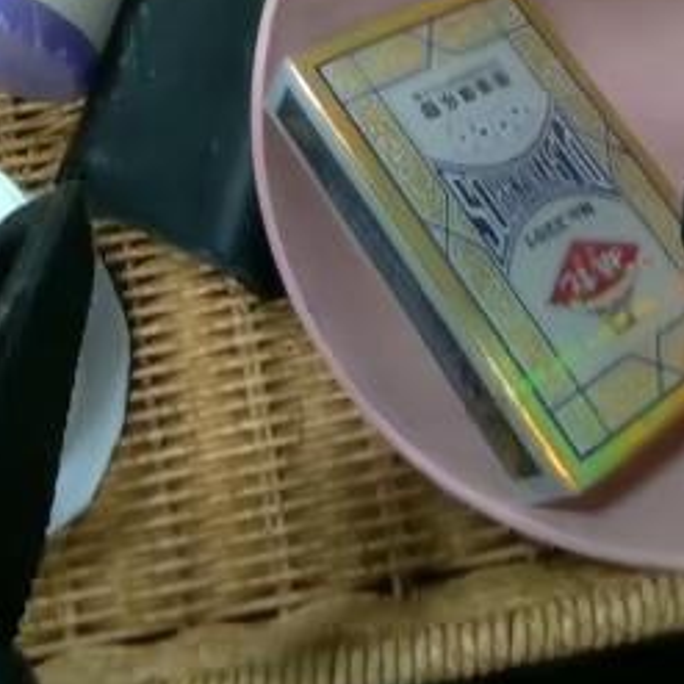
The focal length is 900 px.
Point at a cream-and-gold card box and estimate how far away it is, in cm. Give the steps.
Position in the image: (522, 234)
Edge pixels: (384, 23), (658, 436)
Apparent size = √((658 − 384)² + (436 − 23)²) = 496 px
Real size ≈ 9.3 cm
Depth = focal length × real size / apparent size = 900 × 9.3 / 496 = 16.9 cm
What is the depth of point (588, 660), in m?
0.194
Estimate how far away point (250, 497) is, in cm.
21.9
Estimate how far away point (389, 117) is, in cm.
17.2
